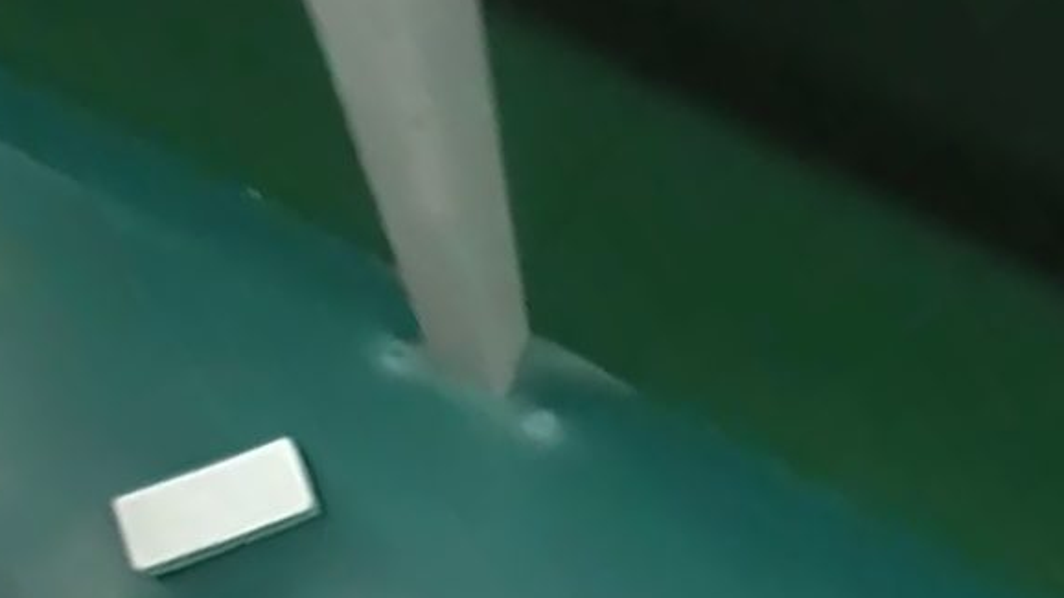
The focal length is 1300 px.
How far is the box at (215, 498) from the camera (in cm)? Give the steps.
Edge pixels: (121, 542), (309, 474)
True span ≈ 9.9 cm
Span in the image = √((309 − 121)² + (542 − 474)²) = 200 px
Depth = focal length × true span / span in the image = 1300 × 9.9 / 200 = 64.3 cm
